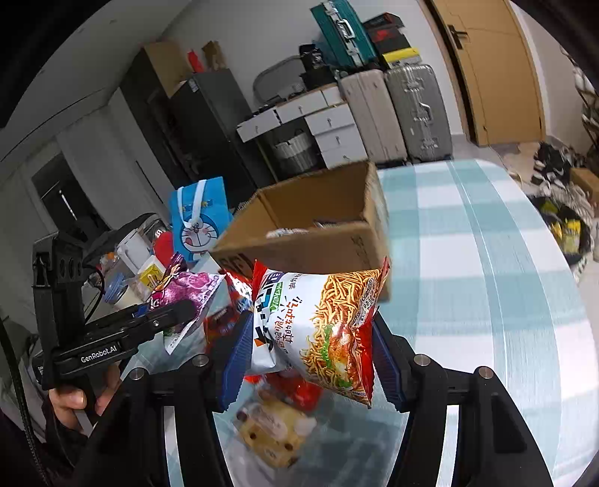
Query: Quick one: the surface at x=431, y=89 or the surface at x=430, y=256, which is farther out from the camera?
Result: The more distant is the surface at x=431, y=89.
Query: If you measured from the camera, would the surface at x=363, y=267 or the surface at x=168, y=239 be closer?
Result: The surface at x=363, y=267 is in front.
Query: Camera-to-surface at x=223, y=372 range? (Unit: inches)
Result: Looks like 2.7 inches.
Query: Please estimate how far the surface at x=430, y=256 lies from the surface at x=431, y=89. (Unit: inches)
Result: Around 64.0 inches, point to point.
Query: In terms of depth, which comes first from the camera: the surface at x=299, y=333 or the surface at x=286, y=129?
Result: The surface at x=299, y=333 sits closer.
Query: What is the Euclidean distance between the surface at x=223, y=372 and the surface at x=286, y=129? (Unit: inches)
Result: Roughly 107.3 inches in a straight line.
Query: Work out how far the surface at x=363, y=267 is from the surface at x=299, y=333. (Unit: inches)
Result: They're about 5.8 inches apart.
